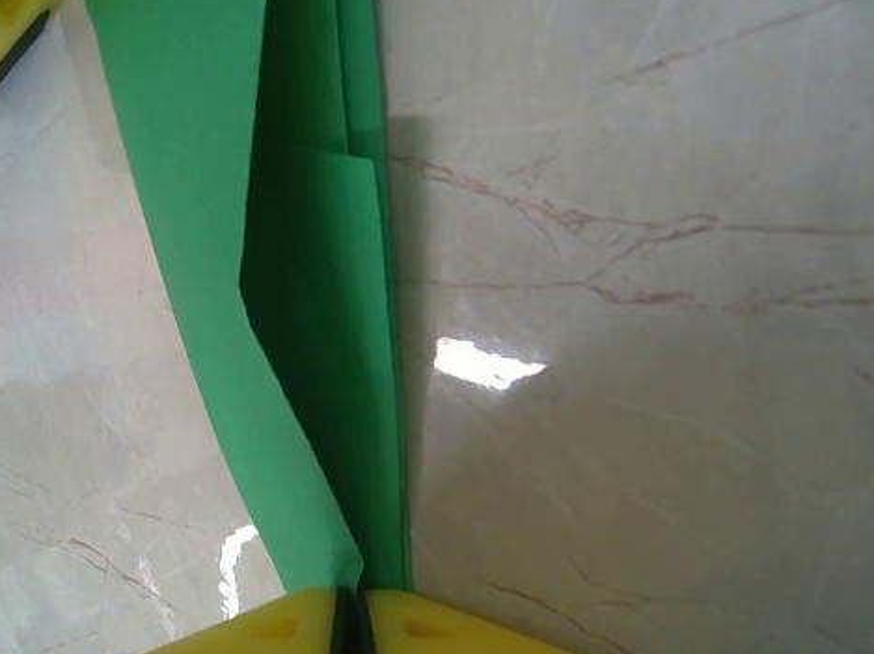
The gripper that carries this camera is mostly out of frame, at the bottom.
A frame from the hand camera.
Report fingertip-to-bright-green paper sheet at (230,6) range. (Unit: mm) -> My estimate: 74 mm.
